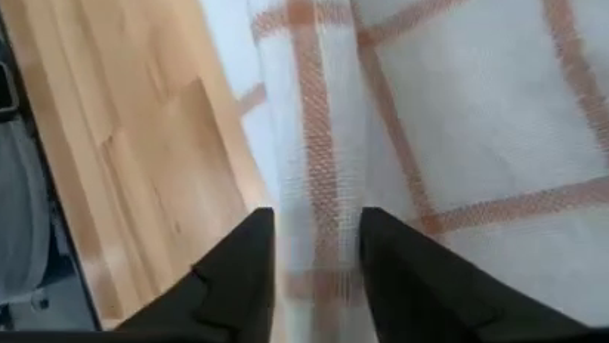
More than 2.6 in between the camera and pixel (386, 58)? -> yes
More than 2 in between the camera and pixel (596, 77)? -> yes
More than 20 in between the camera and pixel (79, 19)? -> no
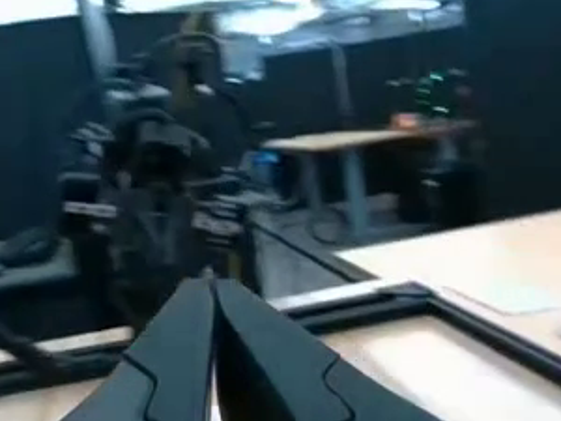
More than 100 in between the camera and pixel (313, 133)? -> yes
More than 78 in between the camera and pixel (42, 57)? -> yes
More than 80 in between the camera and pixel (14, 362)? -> no
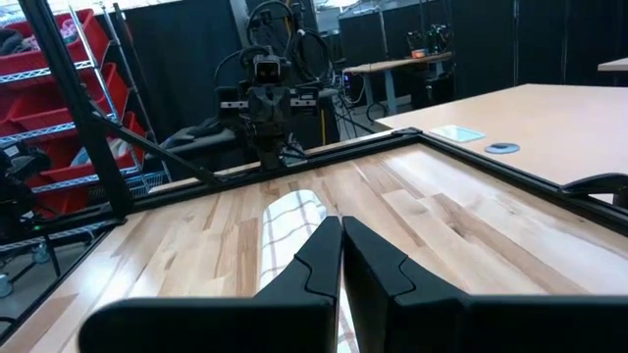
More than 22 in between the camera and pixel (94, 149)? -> yes
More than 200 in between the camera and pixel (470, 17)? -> no
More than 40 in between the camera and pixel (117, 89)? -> yes
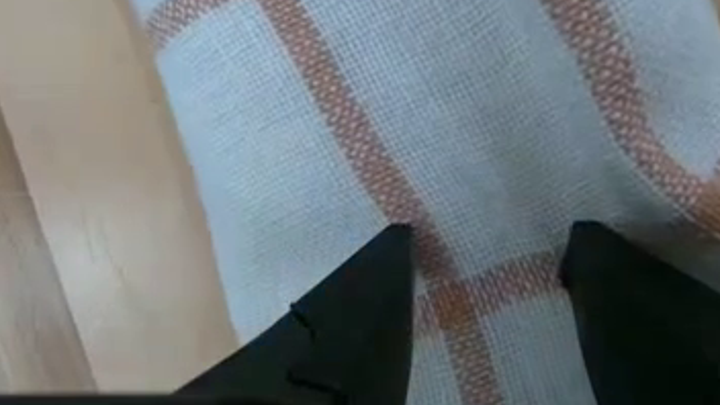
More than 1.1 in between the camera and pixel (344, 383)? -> yes
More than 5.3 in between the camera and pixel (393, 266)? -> no
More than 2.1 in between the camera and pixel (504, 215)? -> yes
